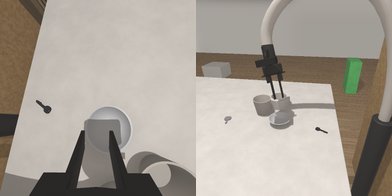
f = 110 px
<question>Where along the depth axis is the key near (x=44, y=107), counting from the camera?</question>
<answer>That's 0.283 metres.</answer>
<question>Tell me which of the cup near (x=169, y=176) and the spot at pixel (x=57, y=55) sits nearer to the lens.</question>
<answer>Closer: the cup near (x=169, y=176)</answer>
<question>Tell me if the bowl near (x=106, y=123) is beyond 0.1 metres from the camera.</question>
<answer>yes</answer>
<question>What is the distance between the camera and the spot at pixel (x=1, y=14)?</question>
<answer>Roughly 0.474 metres from the viewpoint.</answer>
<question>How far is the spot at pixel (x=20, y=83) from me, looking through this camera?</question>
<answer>I'd say 0.585 metres.</answer>
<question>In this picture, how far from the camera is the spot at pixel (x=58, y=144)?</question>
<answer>Looks like 0.260 metres.</answer>
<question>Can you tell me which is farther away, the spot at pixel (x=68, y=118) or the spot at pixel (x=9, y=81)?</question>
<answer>The spot at pixel (x=9, y=81).</answer>
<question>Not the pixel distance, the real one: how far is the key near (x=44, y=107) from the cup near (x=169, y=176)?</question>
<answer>approx 0.298 metres</answer>
